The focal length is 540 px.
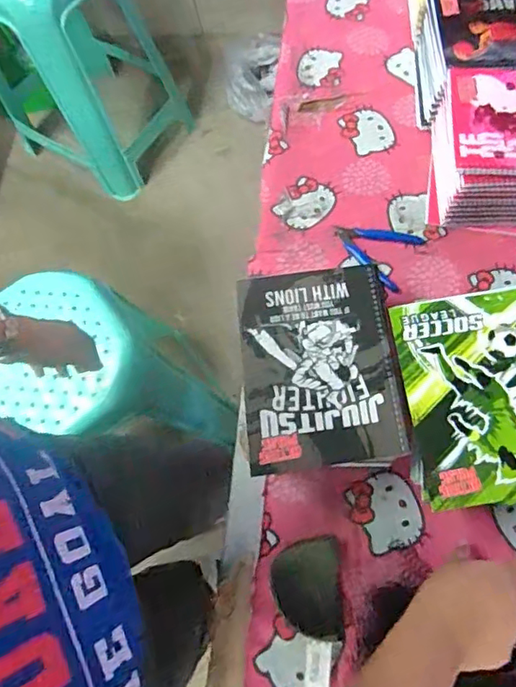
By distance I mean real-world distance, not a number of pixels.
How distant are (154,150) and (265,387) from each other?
1.255 m

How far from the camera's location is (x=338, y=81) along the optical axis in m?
0.773

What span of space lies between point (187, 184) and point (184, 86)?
1.403 ft

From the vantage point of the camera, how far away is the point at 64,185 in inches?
63.44

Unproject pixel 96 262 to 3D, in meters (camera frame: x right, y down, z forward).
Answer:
(-0.442, -0.238, 1.564)

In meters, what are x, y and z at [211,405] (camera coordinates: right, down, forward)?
(-0.086, 0.116, 1.118)

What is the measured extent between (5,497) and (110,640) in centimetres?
8.7

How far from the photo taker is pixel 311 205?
70.8cm

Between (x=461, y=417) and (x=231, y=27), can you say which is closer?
(x=461, y=417)

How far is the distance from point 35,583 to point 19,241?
1494 millimetres

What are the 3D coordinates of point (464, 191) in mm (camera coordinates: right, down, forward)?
(248, -184, 600)

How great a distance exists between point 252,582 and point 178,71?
5.355ft

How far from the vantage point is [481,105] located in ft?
1.952

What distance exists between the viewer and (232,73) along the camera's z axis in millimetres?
1595

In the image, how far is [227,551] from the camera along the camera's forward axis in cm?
59.6

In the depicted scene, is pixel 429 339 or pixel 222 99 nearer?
pixel 429 339

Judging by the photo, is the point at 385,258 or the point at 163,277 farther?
the point at 163,277

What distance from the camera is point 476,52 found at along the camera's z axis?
62.1 centimetres

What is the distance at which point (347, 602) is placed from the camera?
0.562 metres

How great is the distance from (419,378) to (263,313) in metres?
0.169

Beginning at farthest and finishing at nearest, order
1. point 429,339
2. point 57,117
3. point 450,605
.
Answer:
point 57,117
point 429,339
point 450,605

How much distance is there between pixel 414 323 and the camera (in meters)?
0.532

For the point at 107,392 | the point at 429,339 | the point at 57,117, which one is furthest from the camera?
the point at 57,117
